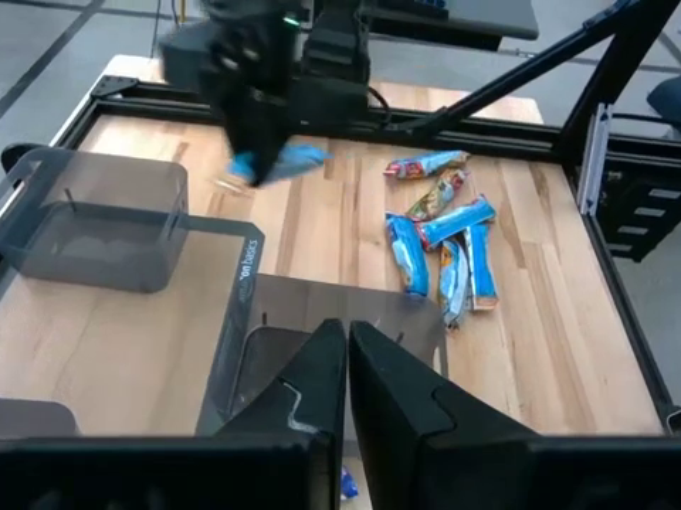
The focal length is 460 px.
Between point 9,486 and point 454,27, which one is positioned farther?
point 454,27

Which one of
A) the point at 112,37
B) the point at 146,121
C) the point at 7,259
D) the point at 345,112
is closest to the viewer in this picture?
the point at 345,112

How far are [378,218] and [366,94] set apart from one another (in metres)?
0.286

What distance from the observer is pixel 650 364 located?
514mm

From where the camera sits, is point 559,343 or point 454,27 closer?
point 559,343

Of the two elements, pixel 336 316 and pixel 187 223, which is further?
pixel 187 223

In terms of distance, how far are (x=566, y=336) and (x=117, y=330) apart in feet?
1.601

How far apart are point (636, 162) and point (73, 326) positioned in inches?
31.53

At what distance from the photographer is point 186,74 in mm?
317

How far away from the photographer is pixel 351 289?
1.472 feet

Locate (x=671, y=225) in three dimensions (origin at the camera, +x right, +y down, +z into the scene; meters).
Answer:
(0.549, -0.048, 0.803)

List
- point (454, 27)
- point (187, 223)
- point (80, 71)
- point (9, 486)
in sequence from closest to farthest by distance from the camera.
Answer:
point (9, 486), point (187, 223), point (454, 27), point (80, 71)

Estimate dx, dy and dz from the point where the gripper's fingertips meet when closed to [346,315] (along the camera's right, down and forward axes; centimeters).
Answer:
(0.4, 4.2, 36.4)

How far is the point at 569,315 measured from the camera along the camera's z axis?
54.6 centimetres

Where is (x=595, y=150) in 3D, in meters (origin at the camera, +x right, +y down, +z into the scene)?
(0.355, -0.146, 0.671)

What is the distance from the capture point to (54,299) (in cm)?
47.6

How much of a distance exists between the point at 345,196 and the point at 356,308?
215mm

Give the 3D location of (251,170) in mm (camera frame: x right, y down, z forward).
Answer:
(-77, -72, 390)

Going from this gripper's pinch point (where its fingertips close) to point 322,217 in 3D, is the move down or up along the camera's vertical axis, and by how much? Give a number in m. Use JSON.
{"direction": "up", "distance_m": 0.069}

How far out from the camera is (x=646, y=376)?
0.506 meters

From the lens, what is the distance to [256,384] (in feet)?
1.457

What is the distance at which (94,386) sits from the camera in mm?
423

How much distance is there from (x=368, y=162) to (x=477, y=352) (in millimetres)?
319

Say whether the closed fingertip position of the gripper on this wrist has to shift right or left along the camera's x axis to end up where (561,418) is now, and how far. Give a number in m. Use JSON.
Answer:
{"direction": "right", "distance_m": 0.213}

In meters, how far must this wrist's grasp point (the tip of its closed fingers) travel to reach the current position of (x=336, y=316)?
0.371

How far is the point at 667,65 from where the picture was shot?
9.400 ft

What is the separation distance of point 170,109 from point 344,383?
2.354ft
